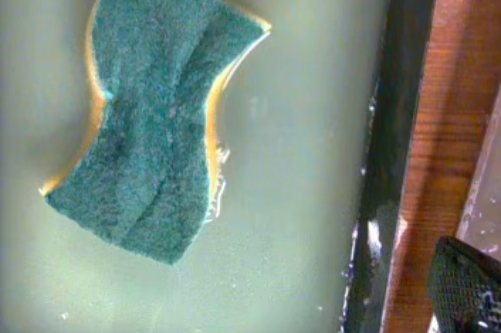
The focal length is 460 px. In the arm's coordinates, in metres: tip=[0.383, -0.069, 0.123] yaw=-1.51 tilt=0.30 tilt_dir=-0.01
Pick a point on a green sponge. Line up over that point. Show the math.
Green sponge: pixel (155, 109)
Where the gripper would land: (198, 145)
Gap right in the image ≈ -0.018 m
Gap up in the image ≈ 0.015 m
Image right, in the arm's axes = (cos(yaw), sin(yaw)) = (cos(-1.51), sin(-1.51)) = (0.061, -0.998)
Image up, in the arm's axes = (-sin(yaw), cos(yaw)) = (0.998, 0.061)
Move = gap right × image right + gap up × image up = -0.018 × (0.061, -0.998) + 0.015 × (0.998, 0.061) = (0.014, 0.019) m
Goal = tip + move = (0.383, -0.069) + (0.014, 0.019) = (0.397, -0.050) m
Distance to move = √(0.014² + 0.019²) = 0.024 m
Lined up to begin with (within 0.02 m)? 0.024 ≥ 0.02, so no
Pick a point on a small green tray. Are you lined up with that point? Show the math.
Small green tray: pixel (396, 60)
Where the gripper would land: (198, 145)
Gap right in the image ≈ 0.086 m
Gap up in the image ≈ 0.036 m
Image right, in the arm's axes = (cos(yaw), sin(yaw)) = (cos(-1.51), sin(-1.51)) = (0.061, -0.998)
Image up, in the arm's axes = (-sin(yaw), cos(yaw)) = (0.998, 0.061)
Move = gap right × image right + gap up × image up = 0.086 × (0.061, -0.998) + 0.036 × (0.998, 0.061) = (0.041, -0.084) m
Goal = tip + move = (0.383, -0.069) + (0.041, -0.084) = (0.424, -0.153) m
Distance to move = √(0.041² + (-0.084)²) = 0.093 m
Lined up (within 0.02 m)? 0.093 ≥ 0.02, so no
